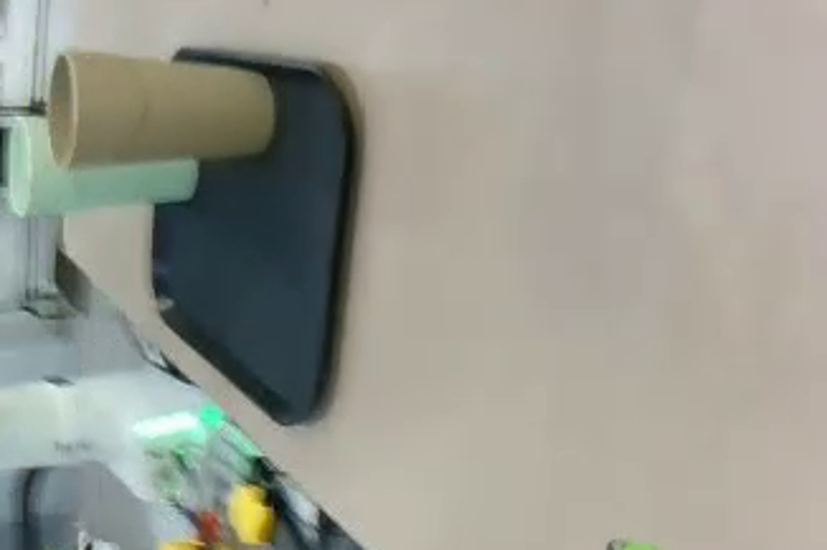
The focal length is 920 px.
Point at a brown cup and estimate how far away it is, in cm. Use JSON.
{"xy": [123, 110], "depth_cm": 60.2}
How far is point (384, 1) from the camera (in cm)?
54.9
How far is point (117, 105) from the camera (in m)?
0.599
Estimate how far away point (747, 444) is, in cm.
35.1
